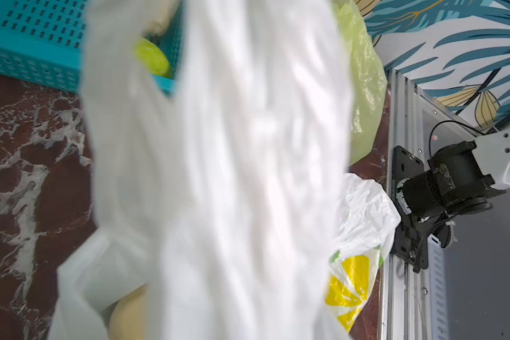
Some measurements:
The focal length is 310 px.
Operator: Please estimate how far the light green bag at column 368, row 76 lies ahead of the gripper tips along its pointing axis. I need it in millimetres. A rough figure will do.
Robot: 276mm
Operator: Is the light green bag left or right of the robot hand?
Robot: right
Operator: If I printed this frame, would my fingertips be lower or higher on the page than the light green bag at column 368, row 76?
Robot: lower
